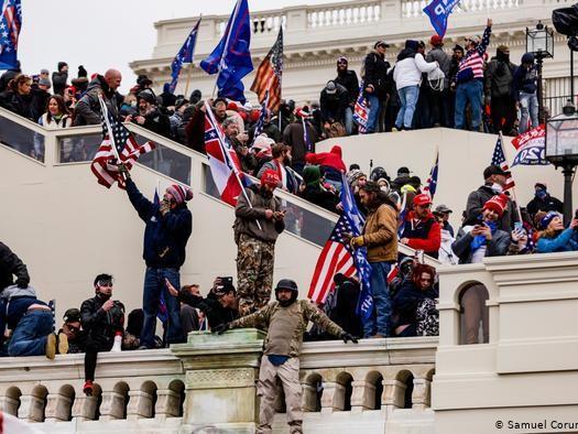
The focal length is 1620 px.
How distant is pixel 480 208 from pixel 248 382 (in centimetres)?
406

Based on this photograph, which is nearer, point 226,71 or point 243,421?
point 243,421

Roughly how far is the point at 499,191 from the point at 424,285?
14.4ft

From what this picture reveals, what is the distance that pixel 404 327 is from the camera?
13.9 meters

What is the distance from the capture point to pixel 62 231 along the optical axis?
20.9 m

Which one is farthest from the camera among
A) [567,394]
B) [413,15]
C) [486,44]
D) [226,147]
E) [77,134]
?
[413,15]

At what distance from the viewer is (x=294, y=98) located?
182ft

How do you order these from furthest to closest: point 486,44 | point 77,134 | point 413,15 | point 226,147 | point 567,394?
point 413,15
point 486,44
point 77,134
point 226,147
point 567,394

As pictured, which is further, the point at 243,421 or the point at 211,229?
the point at 211,229

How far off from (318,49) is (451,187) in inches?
1188

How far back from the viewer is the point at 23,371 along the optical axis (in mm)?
14586

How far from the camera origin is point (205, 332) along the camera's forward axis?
1393 cm

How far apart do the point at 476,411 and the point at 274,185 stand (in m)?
3.73

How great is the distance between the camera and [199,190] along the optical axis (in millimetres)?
20212

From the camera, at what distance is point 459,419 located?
12454 millimetres

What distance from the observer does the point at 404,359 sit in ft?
42.8

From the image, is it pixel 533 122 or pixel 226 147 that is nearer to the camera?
pixel 226 147

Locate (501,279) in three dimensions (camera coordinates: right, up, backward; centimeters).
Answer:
(163, -48, -1241)

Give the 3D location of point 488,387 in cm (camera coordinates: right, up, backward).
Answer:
(153, -130, -1239)

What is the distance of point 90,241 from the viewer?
2067 cm

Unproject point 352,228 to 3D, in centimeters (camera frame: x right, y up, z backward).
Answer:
(62, -11, -1572)

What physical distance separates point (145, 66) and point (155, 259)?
40.0 meters

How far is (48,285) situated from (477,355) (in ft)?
30.1
